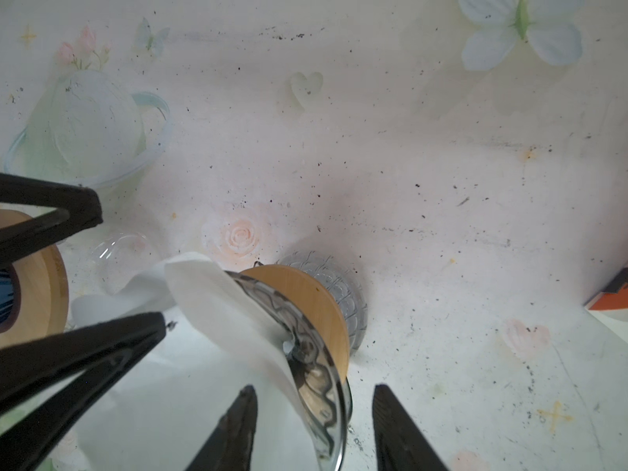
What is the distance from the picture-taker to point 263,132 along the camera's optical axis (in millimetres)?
283

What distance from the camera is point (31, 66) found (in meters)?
0.359

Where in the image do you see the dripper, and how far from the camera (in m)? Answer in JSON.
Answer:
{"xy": [315, 367], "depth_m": 0.103}

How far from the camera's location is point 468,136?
23.8 centimetres

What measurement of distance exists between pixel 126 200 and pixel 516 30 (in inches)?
16.81

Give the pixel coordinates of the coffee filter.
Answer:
[223,301]

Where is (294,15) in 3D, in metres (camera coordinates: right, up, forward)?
(-0.019, 0.205, 0.275)

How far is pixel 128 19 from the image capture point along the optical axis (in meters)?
0.322

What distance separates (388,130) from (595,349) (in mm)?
248

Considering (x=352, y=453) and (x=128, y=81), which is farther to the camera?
(x=128, y=81)

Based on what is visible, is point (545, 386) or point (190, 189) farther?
point (190, 189)

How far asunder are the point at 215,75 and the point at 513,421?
1.425 feet

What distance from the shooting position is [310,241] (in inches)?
10.69

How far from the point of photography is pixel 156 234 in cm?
31.5

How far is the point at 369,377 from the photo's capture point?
0.844 ft

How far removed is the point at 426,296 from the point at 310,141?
0.595 ft

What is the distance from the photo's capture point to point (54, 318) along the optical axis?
19.3 centimetres

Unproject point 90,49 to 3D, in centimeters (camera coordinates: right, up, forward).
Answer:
(-27.2, 21.2, 33.6)
